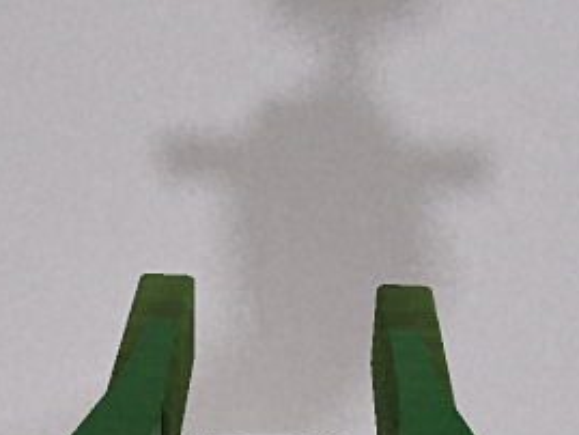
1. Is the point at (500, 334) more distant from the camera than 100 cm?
No.
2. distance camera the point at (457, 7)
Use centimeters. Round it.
38 cm.
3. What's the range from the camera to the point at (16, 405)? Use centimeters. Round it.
48 cm.
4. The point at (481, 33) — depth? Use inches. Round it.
15 in.
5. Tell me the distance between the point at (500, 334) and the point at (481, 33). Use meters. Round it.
0.14 m.
